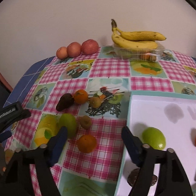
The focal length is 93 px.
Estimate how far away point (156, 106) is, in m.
0.173
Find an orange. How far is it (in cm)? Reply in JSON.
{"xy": [86, 143], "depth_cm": 14.7}
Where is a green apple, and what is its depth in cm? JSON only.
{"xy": [69, 126], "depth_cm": 17.3}
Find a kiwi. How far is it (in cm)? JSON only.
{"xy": [85, 121], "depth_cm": 18.1}
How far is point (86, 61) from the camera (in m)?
0.342
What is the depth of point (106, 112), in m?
0.204
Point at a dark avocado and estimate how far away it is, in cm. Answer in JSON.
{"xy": [65, 101], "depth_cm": 21.8}
